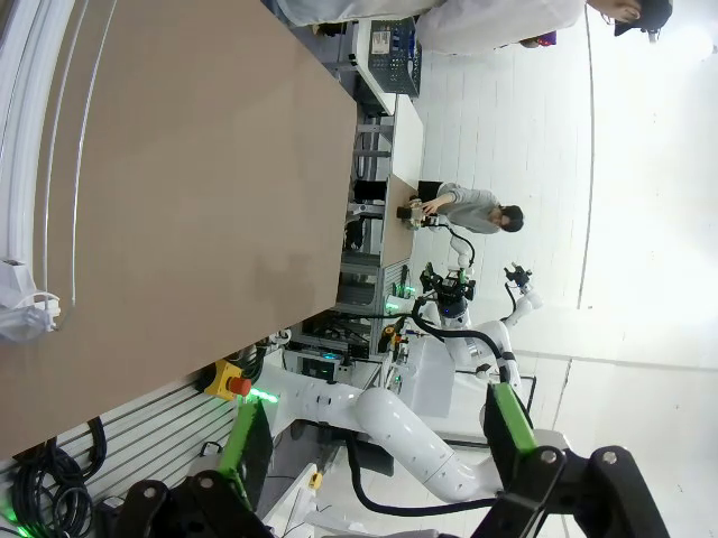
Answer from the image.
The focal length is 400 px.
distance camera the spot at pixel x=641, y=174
The range from the camera to the spot at pixel x=641, y=174 is 12 feet.

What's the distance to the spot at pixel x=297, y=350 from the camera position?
Looking through the camera, the spot at pixel x=297, y=350 is about 10 feet away.

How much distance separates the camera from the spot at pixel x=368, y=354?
In camera coordinates, the spot at pixel x=368, y=354 has a depth of 10 feet.

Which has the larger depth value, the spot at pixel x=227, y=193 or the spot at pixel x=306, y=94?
Comparing how far the spot at pixel x=227, y=193 and the spot at pixel x=306, y=94 are from the camera, the farther is the spot at pixel x=306, y=94.

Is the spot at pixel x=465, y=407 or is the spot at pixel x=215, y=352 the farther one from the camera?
From the camera's viewpoint, the farther of the spot at pixel x=465, y=407 and the spot at pixel x=215, y=352 is the spot at pixel x=465, y=407.

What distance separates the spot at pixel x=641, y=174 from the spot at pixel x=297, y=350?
Straight-line distance, the spot at pixel x=641, y=174 to the spot at pixel x=297, y=350: 13 feet.

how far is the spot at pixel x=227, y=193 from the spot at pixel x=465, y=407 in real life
The estimated distance from the spot at pixel x=227, y=193 to the spot at pixel x=465, y=407 is 13 feet.

